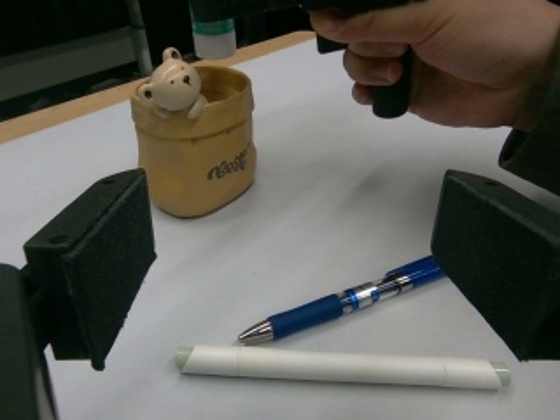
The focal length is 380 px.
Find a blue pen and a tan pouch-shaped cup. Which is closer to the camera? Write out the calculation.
Blue pen: pixel (342, 303), depth ≈ 19.5 cm
Tan pouch-shaped cup: pixel (196, 158), depth ≈ 23.4 cm
Compare the depths: 19.5 < 23.4
Answer: blue pen
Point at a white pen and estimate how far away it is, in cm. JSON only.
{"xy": [342, 368], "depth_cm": 16.8}
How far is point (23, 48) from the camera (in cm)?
175.0
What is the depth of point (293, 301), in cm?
20.8
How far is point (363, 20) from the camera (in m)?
0.19
